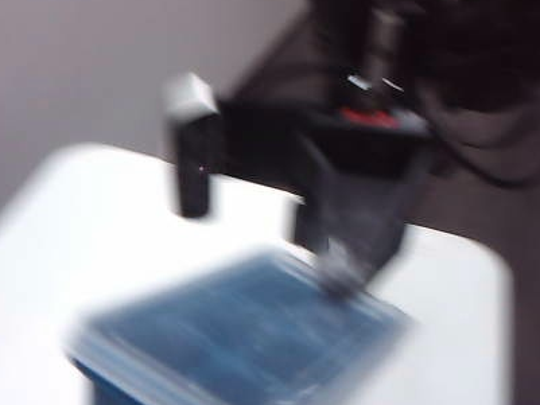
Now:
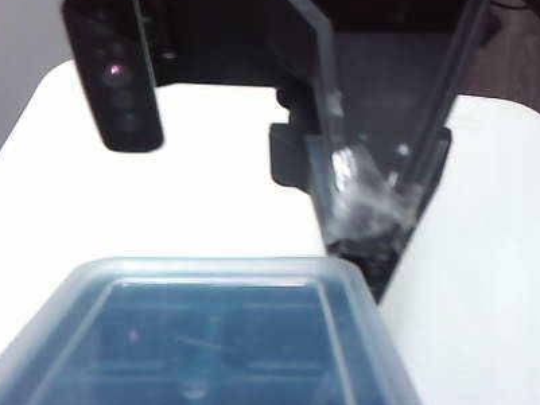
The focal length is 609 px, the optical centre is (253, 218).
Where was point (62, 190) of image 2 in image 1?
[63, 264]
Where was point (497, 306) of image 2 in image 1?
out of view
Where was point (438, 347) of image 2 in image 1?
out of view
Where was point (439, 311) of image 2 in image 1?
out of view
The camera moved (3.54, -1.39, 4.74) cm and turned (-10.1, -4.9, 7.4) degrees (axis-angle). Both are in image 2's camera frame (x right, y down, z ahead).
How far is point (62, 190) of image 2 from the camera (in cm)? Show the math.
Match in image 1: (63, 264)
Lens distortion: small
Without the rotation = (63, 264) rotated by (10.1, 4.9, -7.4) degrees = (119, 177)
Parallax in x = 119 - 62 = 57 px
Pixels from centre = 119 - 253 = -134 px
Depth = (focal length · move right - pixels from centre · move ahead) / parallax = (609 · 3.54 - (-134) · 4.74) / 57 = (2155.86 - (-635.16)) / 57 = 2791.02 / 57 = 49.0 cm
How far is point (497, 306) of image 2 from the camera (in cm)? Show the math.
Match in image 1: out of view, so can't triangulate
Depth by eye ≈ 38.9 cm
